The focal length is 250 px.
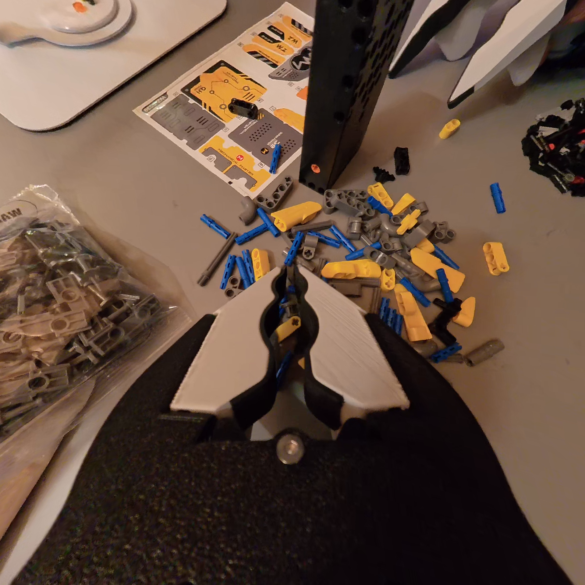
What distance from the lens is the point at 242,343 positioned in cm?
8.3

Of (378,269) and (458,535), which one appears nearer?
(458,535)

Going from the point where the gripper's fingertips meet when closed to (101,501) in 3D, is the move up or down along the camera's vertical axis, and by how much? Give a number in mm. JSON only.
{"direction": "down", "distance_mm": 55}

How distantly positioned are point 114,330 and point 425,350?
176mm

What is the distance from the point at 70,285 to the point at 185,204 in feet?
0.284

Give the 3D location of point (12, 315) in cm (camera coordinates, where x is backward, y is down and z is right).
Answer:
(-11.7, 1.1, -13.3)

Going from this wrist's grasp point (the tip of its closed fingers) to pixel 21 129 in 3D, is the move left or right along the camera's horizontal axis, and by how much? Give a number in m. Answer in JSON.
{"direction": "left", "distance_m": 0.210}

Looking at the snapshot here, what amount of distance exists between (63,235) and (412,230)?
0.221 meters

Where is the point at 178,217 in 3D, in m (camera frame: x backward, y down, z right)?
(-0.175, -0.053, -0.081)

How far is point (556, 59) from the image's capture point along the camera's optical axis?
0.734 ft

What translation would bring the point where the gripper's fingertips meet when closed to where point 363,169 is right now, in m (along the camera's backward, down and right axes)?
(-0.039, -0.081, 0.055)

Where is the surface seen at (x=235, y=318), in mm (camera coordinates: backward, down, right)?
(-94, 10, -22)

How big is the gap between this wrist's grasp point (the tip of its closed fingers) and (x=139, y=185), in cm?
13.3

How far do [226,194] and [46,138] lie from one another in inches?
5.82

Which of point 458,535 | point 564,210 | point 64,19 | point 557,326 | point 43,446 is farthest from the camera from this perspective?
point 64,19

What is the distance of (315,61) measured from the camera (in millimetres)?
111

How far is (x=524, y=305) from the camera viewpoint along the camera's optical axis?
165mm

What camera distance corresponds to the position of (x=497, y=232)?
18.0 centimetres

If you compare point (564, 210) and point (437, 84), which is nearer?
point (564, 210)

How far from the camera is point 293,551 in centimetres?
3.9

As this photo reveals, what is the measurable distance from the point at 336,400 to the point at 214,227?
14.2 centimetres

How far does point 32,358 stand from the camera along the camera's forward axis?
0.365 ft

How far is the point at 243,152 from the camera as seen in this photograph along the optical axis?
7.58 inches

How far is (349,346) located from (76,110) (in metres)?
0.273

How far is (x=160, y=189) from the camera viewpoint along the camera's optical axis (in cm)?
18.1

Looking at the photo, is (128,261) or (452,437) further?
(128,261)

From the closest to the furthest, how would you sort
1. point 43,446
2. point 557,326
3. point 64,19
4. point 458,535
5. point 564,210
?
point 458,535
point 43,446
point 557,326
point 564,210
point 64,19
